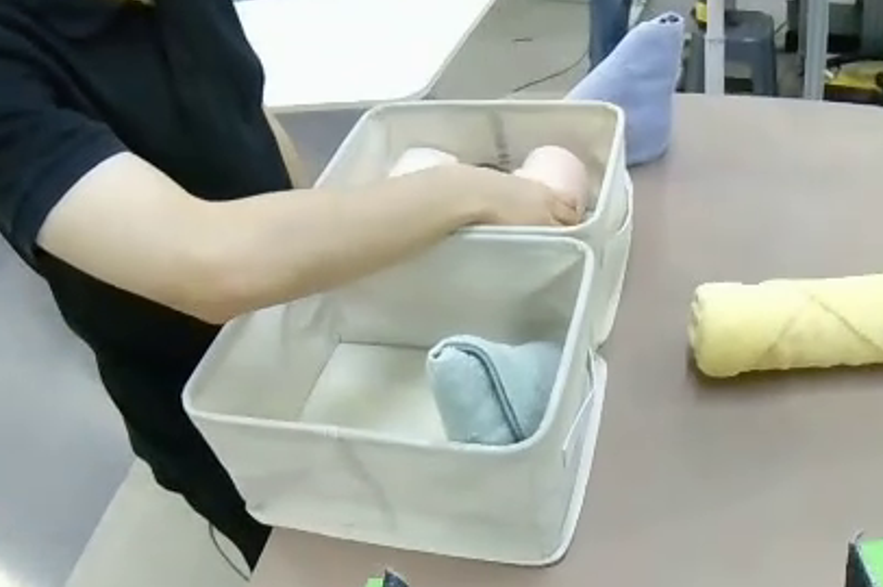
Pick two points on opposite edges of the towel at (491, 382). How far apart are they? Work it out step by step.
Real span ~ 6.6 cm
Endpoints: (486, 445), (495, 343)
Apparent span = sqrt((495 - 486)**2 + (445 - 343)**2) = 102 px
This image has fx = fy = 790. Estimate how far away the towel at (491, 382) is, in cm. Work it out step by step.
Depth = focal length * real span / apparent span = 790 * 6.6 / 102 = 51.1 cm
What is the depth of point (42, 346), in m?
2.20
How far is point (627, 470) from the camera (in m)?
0.63
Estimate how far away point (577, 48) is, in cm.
328.3
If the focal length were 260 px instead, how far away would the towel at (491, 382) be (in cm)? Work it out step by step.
Depth = focal length * real span / apparent span = 260 * 6.6 / 102 = 16.8 cm
